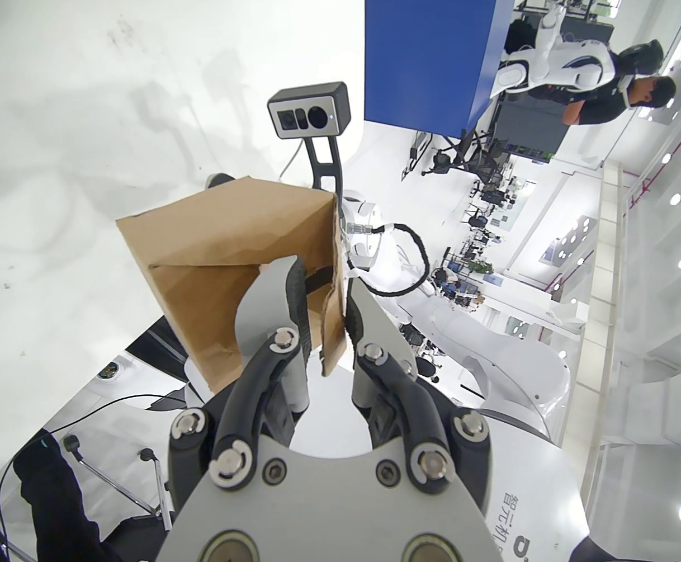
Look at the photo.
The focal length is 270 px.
Q: depth of pixel (143, 414)
In millimeters, please.
A: 1235 mm, roughly.
Q: From this vantage point, how far off is pixel (100, 427)? In millimeters, please.
A: About 1047 mm from the camera.
Q: Camera-to-pixel (111, 169) range? In millimeters, please.
A: The depth is 245 mm.
